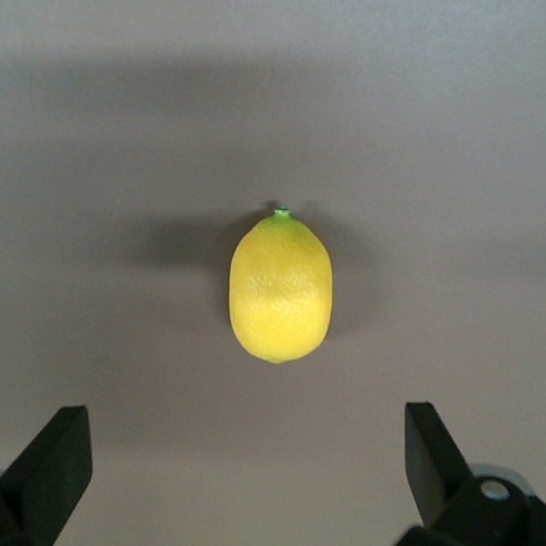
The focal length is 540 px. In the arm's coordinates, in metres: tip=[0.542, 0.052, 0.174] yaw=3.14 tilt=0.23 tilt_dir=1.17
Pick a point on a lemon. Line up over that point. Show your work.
Lemon: pixel (281, 288)
Where the gripper would land: (284, 241)
Gap right in the picture ~ -0.001 m
Gap up in the picture ~ -0.020 m
Picture right, in the arm's axes = (cos(yaw), sin(yaw)) = (cos(3.14), sin(3.14)) = (-1.000, 0.002)
Picture up, in the arm's axes = (-sin(yaw), cos(yaw)) = (-0.002, -1.000)
Move = gap right * picture right + gap up * picture up = -0.001 * (-1.000, 0.002) + (-0.020) * (-0.002, -1.000) = (0.001, 0.020) m
New position = tip + move = (0.542, 0.052) + (0.001, 0.020) = (0.543, 0.072) m
Distance to move = sqrt(0.001**2 + 0.020**2) = 0.02002 m
Lined up before the move (within 0.02 m)? 0.02002 >= 0.02, so no
